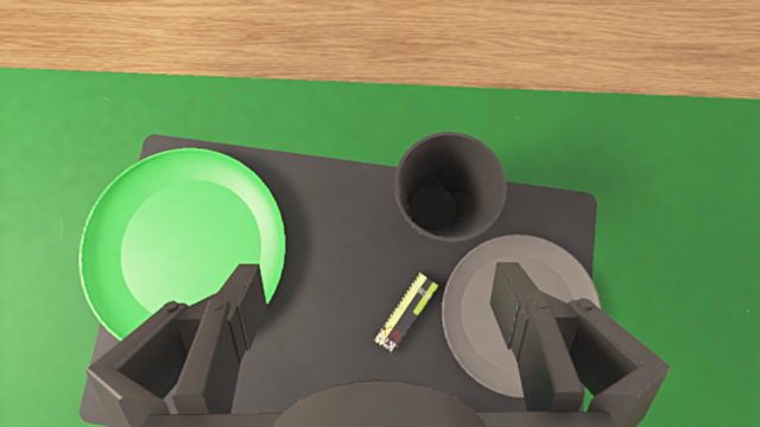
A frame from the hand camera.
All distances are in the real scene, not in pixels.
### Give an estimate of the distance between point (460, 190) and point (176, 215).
about 0.250 metres

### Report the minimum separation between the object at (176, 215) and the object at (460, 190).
about 0.103 metres

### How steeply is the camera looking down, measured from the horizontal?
about 82°

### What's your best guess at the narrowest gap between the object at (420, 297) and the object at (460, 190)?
about 0.033 metres

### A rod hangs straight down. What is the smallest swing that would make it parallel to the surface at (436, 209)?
about 90°

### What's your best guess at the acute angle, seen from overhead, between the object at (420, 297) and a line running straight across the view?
about 55°

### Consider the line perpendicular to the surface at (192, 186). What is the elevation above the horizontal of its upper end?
about 90°

